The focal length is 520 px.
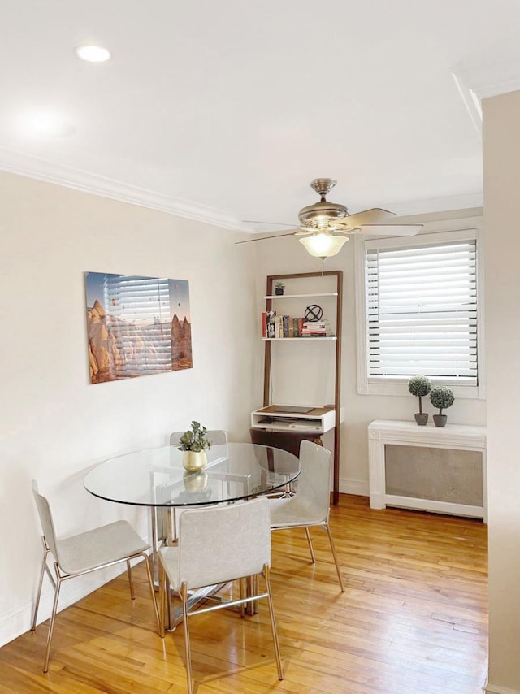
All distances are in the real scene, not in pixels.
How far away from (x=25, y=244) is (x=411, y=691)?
9.35 ft

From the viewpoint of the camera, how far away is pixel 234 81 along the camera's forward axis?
6.45 feet

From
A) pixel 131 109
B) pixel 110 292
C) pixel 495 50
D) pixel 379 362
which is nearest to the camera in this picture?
pixel 495 50

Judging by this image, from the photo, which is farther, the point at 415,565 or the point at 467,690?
the point at 415,565

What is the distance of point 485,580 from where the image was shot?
316 centimetres

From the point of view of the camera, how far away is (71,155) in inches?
109

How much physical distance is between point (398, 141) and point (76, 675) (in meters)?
3.06

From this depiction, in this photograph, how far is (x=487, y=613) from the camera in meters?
2.83

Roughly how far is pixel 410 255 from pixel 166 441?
256cm

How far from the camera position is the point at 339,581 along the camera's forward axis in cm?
320

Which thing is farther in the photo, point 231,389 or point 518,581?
point 231,389

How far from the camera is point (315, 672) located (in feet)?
7.77

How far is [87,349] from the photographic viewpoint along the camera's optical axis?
3178 millimetres

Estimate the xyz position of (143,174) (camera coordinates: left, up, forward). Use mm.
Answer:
(708, 1048, 3148)

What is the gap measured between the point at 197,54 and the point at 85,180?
5.19 ft

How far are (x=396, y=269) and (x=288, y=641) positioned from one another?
10.1 ft

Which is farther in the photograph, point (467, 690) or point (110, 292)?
point (110, 292)

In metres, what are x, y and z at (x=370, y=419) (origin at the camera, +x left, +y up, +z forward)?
(-1.00, -0.66, 4.70)

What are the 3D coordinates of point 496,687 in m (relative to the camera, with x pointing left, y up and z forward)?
(-0.95, -1.36, 2.08)

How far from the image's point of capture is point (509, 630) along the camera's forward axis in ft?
6.75

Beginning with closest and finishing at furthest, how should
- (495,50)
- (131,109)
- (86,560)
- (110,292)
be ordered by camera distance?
(495,50) < (131,109) < (86,560) < (110,292)

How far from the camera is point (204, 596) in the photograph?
3008 millimetres

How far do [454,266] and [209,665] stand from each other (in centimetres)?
340
